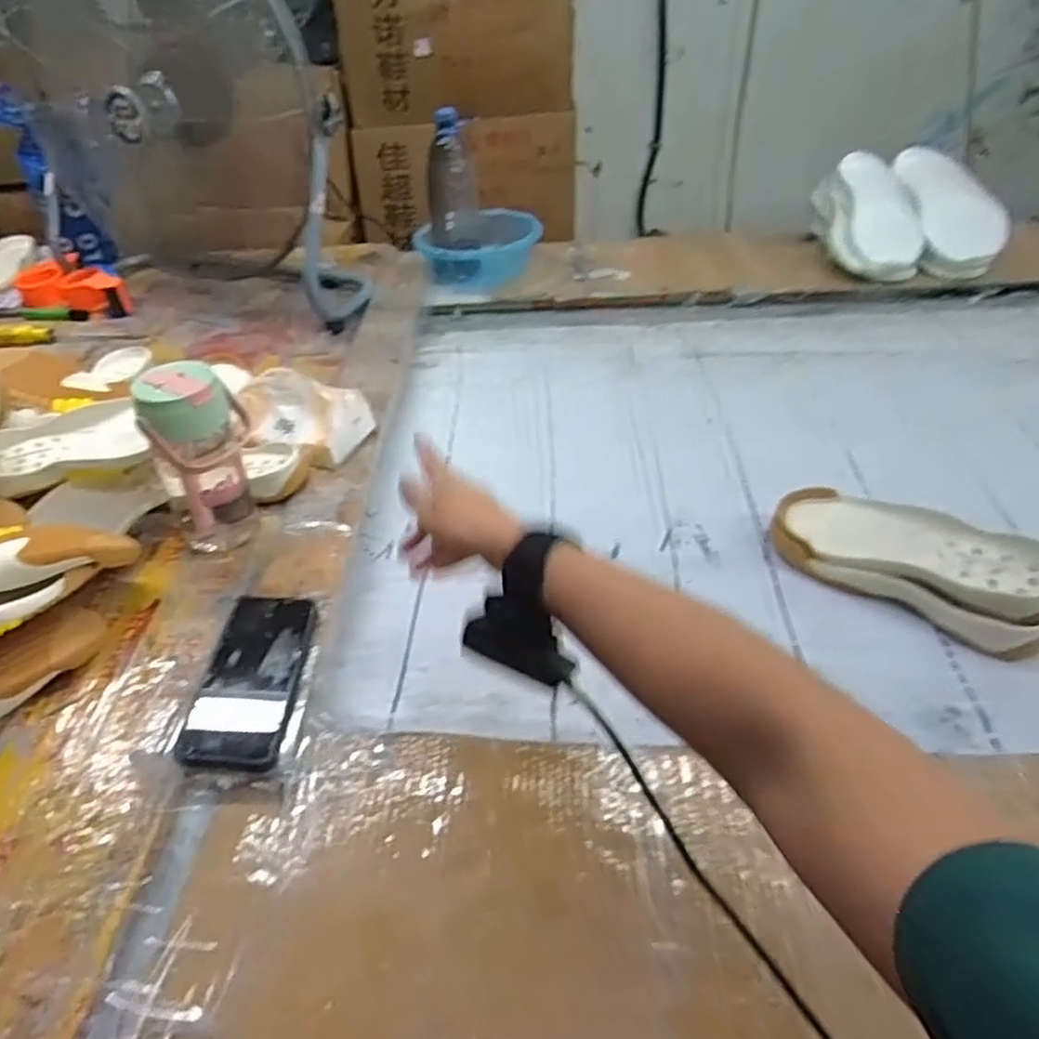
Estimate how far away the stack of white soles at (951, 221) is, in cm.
119.5
